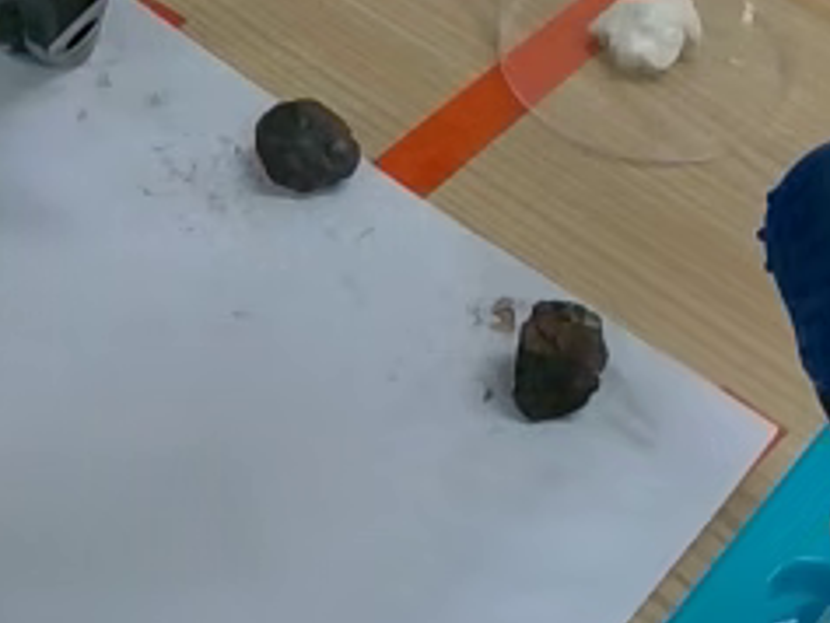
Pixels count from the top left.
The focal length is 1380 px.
Question: Drag the rock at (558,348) horizontally toward the nearest side edge of the frame. Which of its sides is at the back, right or left?
Answer: left

Question: If you faced the camera, which of your ears, left or right, would be nearer to the rock?
Answer: left

